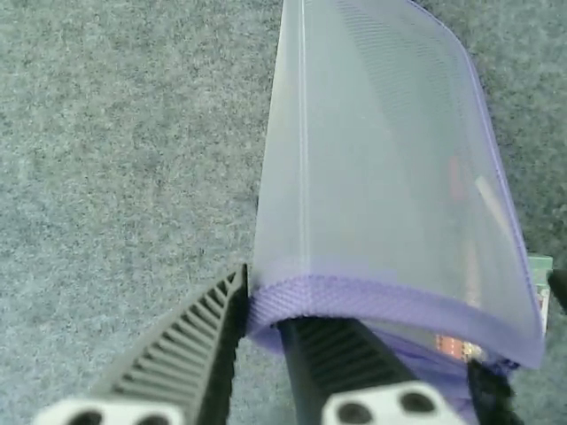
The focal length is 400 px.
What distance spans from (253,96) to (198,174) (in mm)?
62

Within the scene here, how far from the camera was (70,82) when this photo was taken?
9.98 inches

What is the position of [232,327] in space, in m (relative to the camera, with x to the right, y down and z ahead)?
(-0.013, 0.030, 0.106)

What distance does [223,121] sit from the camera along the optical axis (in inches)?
10.11

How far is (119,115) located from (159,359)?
0.206 meters

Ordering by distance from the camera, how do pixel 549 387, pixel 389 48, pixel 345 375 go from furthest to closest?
pixel 549 387 > pixel 389 48 > pixel 345 375

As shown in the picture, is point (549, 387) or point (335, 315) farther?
point (549, 387)

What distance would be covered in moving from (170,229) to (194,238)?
1.7 cm

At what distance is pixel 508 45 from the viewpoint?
10.09 inches

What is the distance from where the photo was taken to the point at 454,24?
0.255 meters

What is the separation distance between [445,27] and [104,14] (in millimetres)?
214

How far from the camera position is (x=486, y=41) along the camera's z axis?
25.6 cm

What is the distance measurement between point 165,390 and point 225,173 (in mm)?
191

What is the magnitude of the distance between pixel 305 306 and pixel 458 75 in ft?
0.651

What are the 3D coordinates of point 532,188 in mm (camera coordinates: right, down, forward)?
(165, -16, 264)

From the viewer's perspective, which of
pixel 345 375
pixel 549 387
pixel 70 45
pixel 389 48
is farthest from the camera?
pixel 549 387

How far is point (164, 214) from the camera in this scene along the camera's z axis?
0.261 metres

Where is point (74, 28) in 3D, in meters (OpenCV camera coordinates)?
(-0.129, -0.115, 0.251)

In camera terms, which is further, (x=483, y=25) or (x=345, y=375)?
(x=483, y=25)

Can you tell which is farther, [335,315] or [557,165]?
[557,165]

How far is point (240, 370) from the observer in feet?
0.888

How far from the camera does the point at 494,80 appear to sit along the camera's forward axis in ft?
0.846

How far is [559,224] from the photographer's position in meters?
0.266
